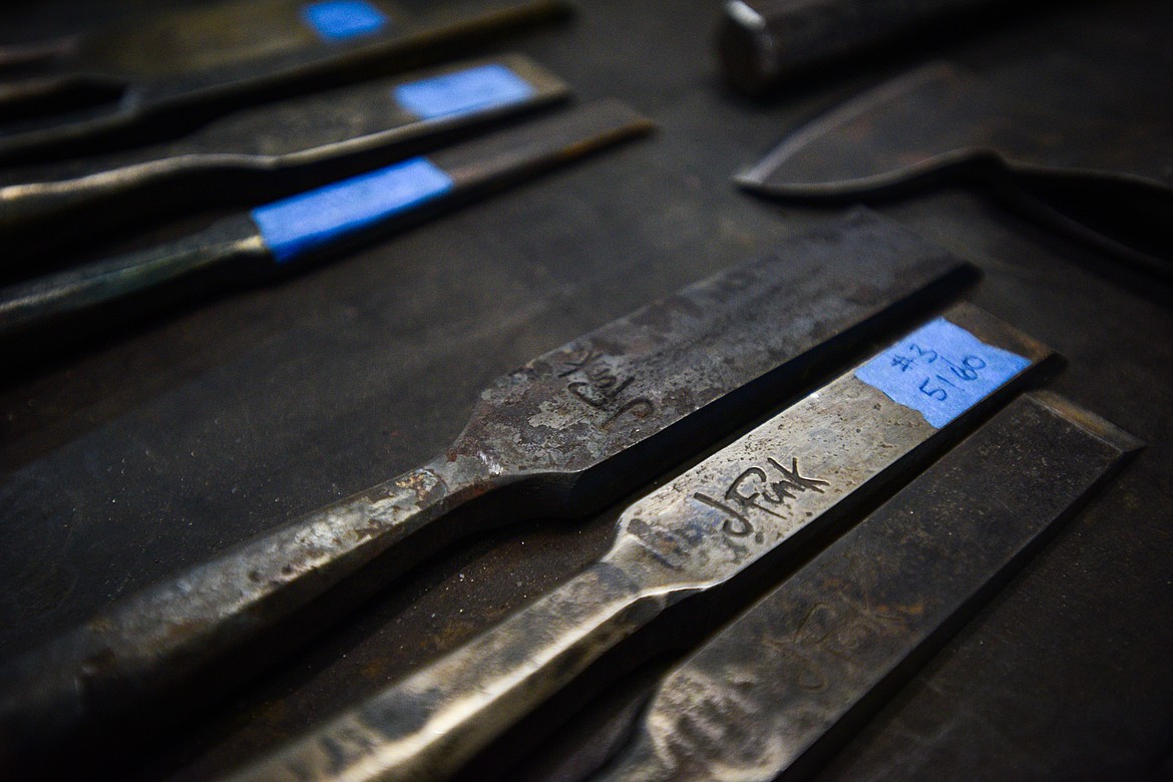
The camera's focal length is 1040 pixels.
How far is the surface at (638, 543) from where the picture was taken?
The depth is 16.6 cm.
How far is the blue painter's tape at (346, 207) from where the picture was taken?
The depth is 23.1 cm.
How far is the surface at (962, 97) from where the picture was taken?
The depth is 26.0 cm.
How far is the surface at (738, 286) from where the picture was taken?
The depth is 20.7 cm.
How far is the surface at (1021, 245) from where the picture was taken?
The depth is 23.4 cm.
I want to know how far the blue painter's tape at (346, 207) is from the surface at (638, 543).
That's roughly 11.1 cm.
